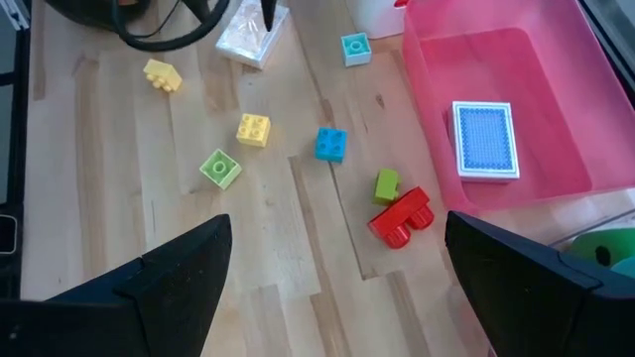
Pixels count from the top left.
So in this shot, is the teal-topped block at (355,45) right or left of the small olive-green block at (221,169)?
right
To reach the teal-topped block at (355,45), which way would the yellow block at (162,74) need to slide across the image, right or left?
right
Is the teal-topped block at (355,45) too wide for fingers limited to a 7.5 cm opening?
no
